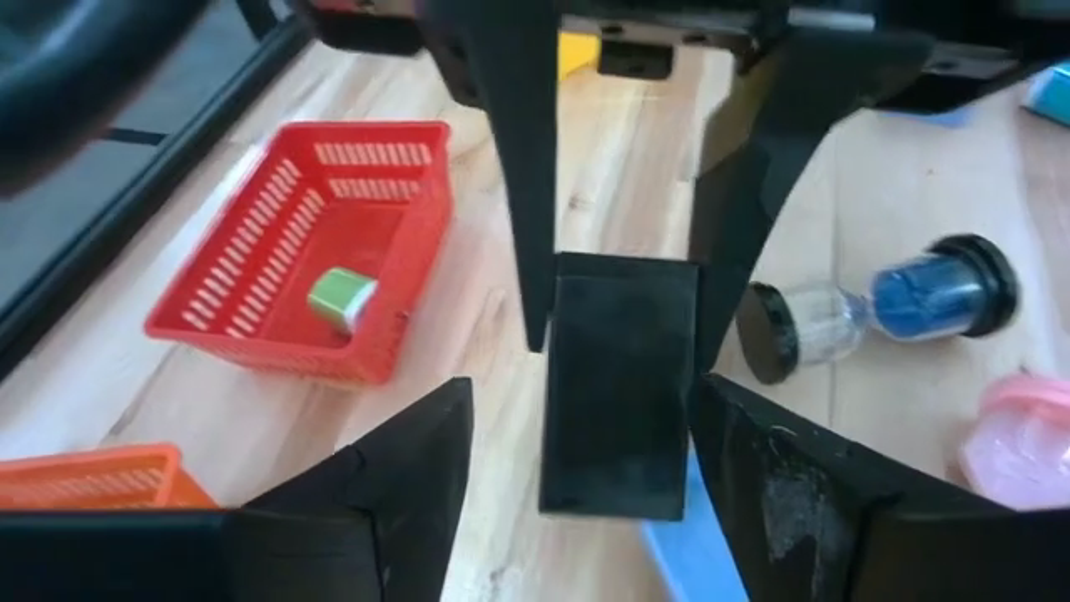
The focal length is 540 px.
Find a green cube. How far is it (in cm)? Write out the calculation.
Location: (340, 298)
Endpoints: (328, 318), (351, 272)
Apparent size = √((351 - 328)² + (318 - 272)²) = 51 px
Actual size ≈ 2.7 cm
Distance = focal length · actual size / apparent size = 540 · 2.7 / 51 = 28.6 cm
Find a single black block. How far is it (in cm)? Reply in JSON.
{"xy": [616, 375], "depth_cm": 12.3}
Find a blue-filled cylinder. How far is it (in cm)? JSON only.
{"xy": [886, 308], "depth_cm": 23.4}
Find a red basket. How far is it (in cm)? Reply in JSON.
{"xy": [308, 253], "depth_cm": 34.0}
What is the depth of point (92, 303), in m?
0.35
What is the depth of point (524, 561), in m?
0.22
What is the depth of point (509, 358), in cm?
27.8
